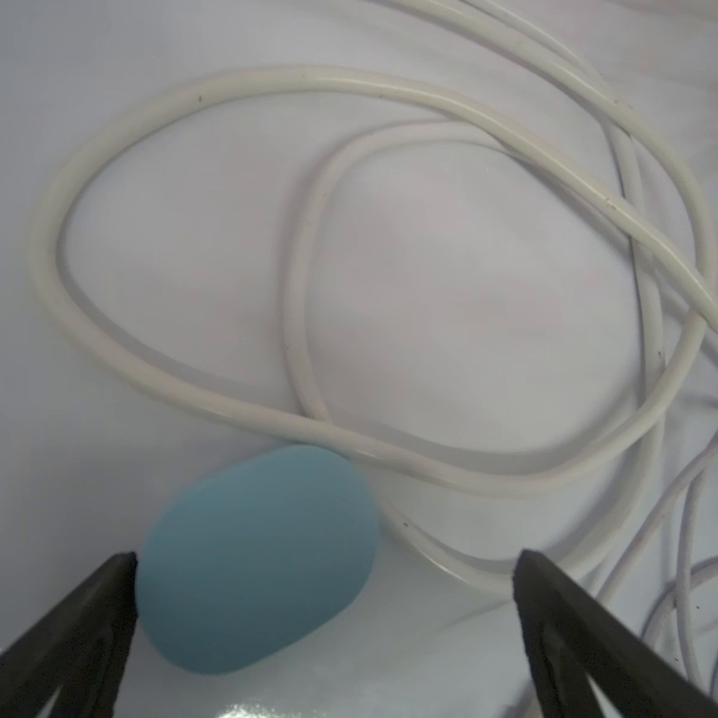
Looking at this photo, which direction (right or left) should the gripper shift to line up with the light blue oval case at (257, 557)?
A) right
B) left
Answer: B
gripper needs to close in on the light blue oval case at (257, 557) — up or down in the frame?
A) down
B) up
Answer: B
